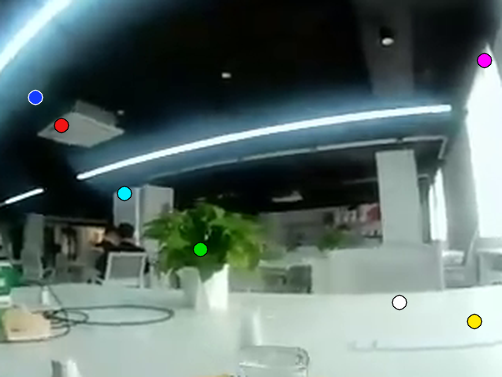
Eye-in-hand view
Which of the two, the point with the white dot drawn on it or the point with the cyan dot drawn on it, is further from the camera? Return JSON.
{"value": "point with the cyan dot drawn on it"}

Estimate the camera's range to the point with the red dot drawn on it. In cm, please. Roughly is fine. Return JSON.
{"value_cm": 338}

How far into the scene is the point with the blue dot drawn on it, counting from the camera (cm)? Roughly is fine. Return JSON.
{"value_cm": 297}

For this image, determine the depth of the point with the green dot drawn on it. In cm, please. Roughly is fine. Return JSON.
{"value_cm": 88}

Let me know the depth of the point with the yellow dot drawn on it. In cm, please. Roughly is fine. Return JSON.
{"value_cm": 53}

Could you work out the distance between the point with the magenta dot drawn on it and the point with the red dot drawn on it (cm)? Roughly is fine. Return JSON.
{"value_cm": 455}

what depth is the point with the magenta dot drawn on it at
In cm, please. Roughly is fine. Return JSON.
{"value_cm": 252}

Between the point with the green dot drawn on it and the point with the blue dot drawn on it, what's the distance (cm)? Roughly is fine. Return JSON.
{"value_cm": 326}

